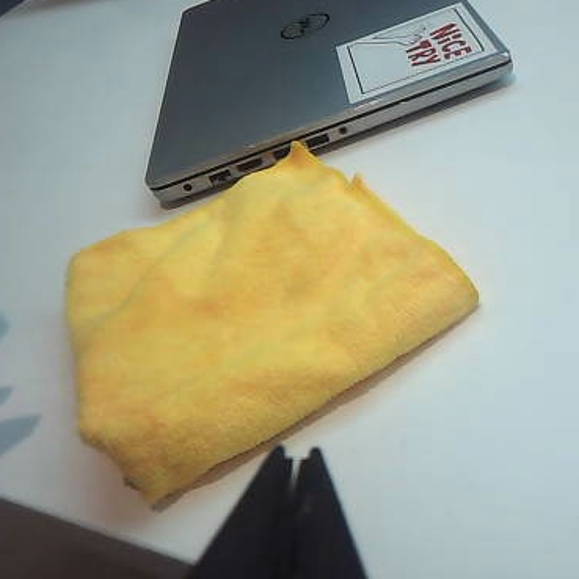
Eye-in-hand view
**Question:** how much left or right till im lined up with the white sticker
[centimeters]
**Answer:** About 3.8 cm right, I think.

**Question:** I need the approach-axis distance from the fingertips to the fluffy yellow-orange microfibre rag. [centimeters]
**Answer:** 16.5 cm in the pointing direction.

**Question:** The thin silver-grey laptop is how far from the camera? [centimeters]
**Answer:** Maybe 49.4 cm.

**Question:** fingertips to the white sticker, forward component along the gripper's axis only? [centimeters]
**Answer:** I'd say 37.4 cm.

